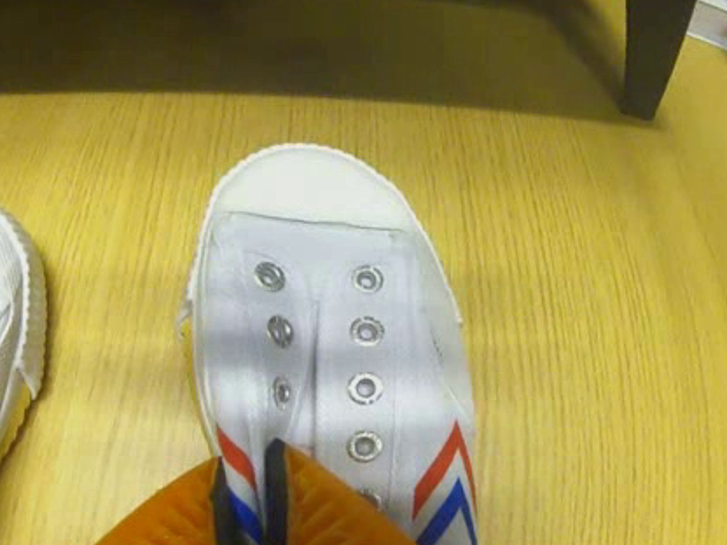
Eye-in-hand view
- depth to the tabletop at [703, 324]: 217 millimetres
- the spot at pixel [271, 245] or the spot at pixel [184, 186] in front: the spot at pixel [271, 245]
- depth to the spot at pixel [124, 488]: 153 millimetres
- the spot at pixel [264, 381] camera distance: 144 millimetres
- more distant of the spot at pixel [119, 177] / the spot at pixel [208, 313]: the spot at pixel [119, 177]
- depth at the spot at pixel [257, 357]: 146 millimetres
